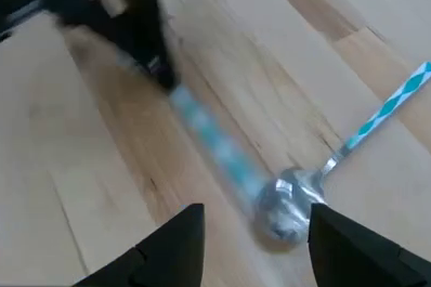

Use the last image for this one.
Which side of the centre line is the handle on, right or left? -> right
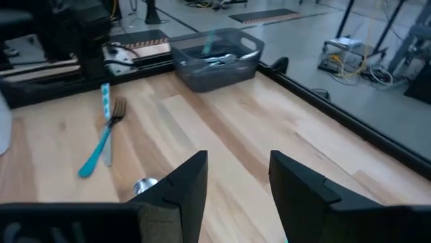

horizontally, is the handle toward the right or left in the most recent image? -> left
